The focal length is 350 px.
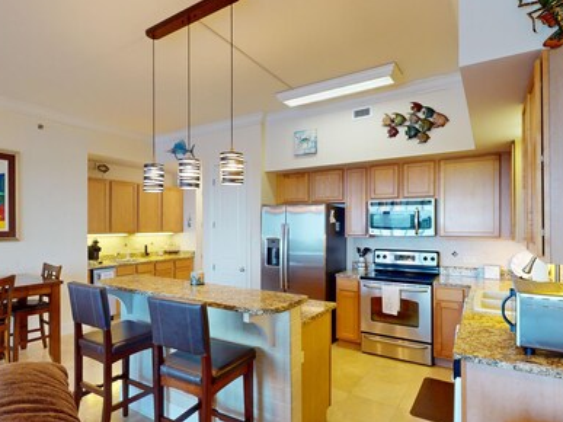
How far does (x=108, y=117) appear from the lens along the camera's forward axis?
4487 millimetres

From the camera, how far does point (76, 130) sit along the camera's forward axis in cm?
445

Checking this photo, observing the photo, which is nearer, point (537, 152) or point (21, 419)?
point (21, 419)

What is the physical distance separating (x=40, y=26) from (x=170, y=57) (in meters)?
0.95

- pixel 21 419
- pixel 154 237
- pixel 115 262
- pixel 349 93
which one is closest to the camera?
pixel 21 419

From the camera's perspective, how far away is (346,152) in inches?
158

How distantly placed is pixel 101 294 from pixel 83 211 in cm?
300

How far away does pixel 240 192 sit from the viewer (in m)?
4.63

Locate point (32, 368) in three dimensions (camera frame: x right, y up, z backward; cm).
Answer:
(-76, -48, -99)

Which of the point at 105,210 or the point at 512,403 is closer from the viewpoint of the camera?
the point at 512,403

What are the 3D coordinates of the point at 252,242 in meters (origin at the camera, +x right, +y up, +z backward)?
(-0.40, -0.42, -4.52)

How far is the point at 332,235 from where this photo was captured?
412 cm

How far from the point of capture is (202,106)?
4.19 m

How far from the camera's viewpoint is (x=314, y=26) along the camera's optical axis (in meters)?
2.57

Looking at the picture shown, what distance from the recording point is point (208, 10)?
2277 mm

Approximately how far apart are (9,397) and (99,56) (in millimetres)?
2837

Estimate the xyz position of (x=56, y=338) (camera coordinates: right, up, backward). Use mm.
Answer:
(-2304, -1299, -3338)

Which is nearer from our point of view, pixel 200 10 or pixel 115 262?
pixel 200 10

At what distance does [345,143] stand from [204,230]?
7.56ft

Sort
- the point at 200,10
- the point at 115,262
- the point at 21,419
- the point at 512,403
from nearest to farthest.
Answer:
1. the point at 21,419
2. the point at 512,403
3. the point at 200,10
4. the point at 115,262

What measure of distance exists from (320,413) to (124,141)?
455cm

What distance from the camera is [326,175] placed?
14.4 feet

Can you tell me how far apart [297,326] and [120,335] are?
114 cm
